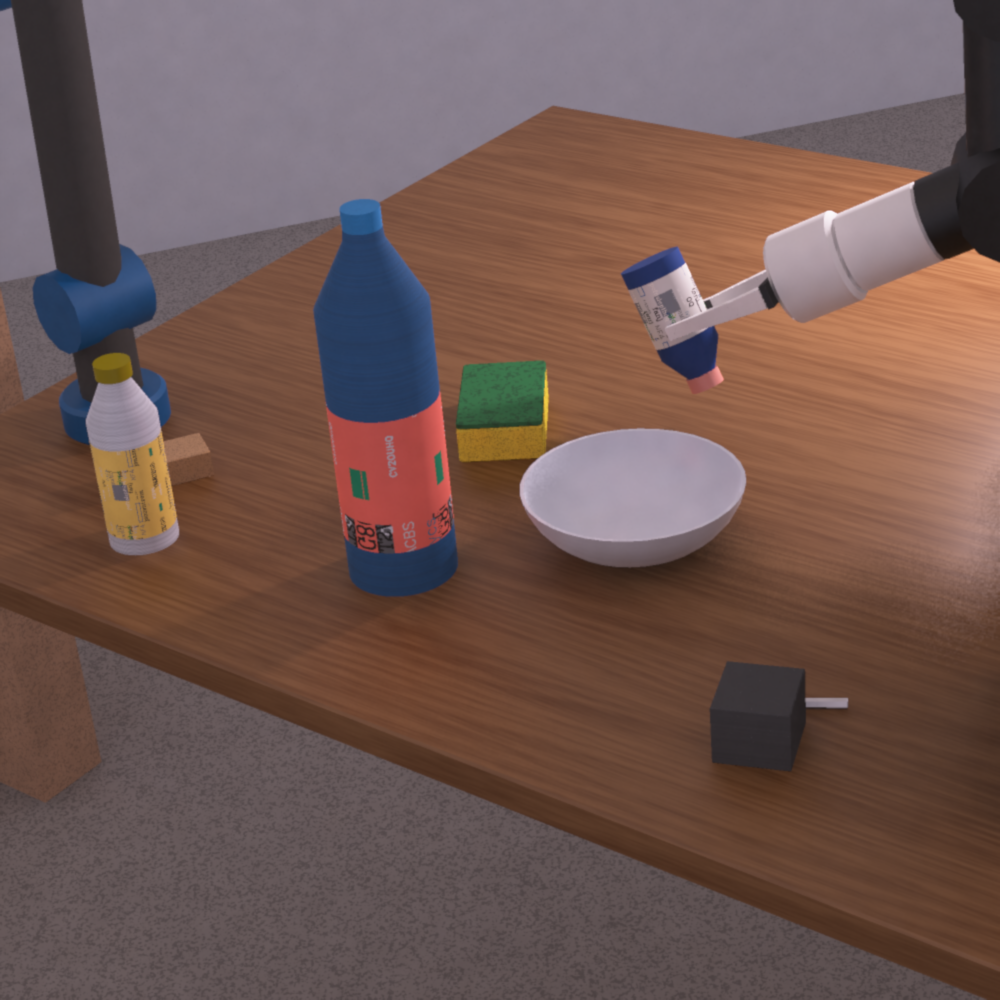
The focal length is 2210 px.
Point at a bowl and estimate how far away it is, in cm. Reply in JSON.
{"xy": [633, 495], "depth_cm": 182.7}
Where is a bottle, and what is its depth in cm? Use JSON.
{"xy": [384, 413], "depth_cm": 165.7}
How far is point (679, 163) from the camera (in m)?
2.474
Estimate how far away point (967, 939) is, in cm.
134.7
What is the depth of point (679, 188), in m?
2.411
